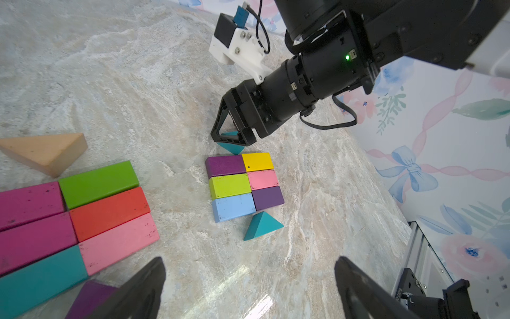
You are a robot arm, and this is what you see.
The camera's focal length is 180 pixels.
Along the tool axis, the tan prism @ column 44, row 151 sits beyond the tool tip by 8 cm.
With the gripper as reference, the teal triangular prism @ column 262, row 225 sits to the right.
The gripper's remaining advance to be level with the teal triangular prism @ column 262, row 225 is 12 cm.
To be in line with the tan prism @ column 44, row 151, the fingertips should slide 18 cm to the left.
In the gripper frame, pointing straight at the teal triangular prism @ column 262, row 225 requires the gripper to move down.
